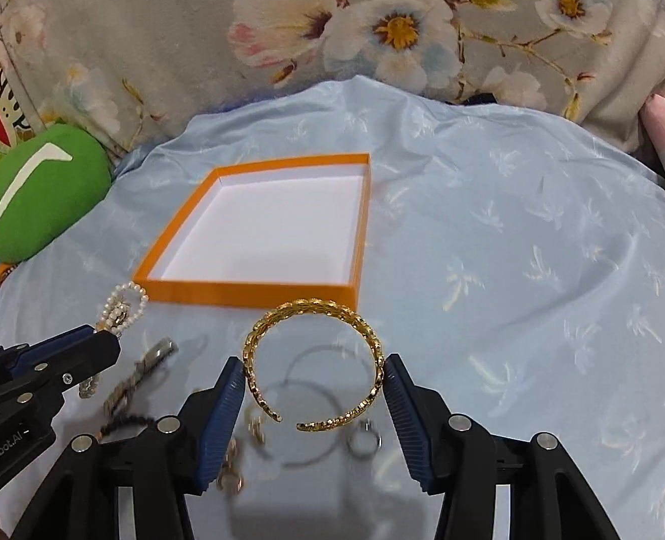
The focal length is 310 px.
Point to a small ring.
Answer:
(363,444)

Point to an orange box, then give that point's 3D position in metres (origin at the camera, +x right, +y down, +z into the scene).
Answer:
(257, 295), at (-0.055, 0.019, 0.227)

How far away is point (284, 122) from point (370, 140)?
14.0 cm

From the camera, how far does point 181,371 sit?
0.682 ft

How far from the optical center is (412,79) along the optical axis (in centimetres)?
43.2

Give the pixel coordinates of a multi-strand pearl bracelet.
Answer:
[121, 309]

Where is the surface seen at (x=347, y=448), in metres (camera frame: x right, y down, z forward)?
(0.010, 0.103, 0.159)

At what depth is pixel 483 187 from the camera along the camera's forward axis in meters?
0.325

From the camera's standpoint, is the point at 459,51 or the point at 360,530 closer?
the point at 360,530

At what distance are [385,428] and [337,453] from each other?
0.032 m

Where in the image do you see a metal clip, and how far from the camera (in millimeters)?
(151, 361), 208 millimeters

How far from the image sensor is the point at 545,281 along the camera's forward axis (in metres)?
0.226

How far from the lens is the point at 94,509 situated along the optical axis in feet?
0.123

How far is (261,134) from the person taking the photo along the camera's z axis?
0.444m

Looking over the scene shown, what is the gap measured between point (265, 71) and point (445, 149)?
1.032 ft

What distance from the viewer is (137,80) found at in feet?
1.337

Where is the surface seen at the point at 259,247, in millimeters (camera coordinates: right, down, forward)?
(-71, -22, 299)

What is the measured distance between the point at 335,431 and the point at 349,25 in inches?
19.79

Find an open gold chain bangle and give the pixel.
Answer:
(312, 366)

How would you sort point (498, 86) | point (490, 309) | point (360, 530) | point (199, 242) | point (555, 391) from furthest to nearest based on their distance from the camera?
point (498, 86), point (199, 242), point (490, 309), point (555, 391), point (360, 530)

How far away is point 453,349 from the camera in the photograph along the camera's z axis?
0.196 m

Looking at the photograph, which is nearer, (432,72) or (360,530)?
(360,530)
